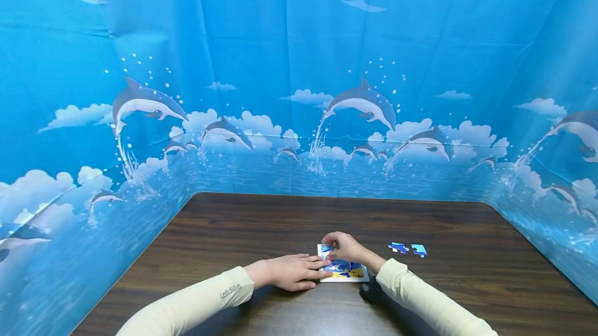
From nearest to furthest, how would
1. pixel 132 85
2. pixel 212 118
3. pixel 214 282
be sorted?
pixel 214 282 < pixel 132 85 < pixel 212 118

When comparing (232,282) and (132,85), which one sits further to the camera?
(132,85)

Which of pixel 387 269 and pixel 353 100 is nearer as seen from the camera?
pixel 387 269

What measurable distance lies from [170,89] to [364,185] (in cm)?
63.8

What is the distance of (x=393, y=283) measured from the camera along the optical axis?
0.384 metres

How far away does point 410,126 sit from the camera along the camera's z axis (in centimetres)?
59.2

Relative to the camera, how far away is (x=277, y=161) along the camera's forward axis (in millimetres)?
697

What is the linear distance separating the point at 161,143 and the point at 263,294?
0.505 meters

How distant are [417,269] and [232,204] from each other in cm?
59.2

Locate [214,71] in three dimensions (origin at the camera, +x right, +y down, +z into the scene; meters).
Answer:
(-0.236, -0.276, 0.568)

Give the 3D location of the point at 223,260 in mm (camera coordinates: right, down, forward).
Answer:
(-203, 254, 541)

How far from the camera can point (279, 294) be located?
46.4cm

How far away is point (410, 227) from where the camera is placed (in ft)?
2.041

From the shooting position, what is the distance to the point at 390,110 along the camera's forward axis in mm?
572

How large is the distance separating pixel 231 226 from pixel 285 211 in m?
0.170

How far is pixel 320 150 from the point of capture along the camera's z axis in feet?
2.175

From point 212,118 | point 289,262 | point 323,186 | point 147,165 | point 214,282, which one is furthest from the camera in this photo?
point 323,186

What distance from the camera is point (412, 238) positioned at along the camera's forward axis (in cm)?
59.0

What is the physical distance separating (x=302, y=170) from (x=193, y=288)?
0.441 m

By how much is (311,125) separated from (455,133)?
38.9 centimetres

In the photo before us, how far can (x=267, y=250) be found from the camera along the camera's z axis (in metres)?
0.564

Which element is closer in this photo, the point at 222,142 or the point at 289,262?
the point at 289,262

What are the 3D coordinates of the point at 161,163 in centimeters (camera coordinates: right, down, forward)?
(-40.4, -1.1, 61.7)
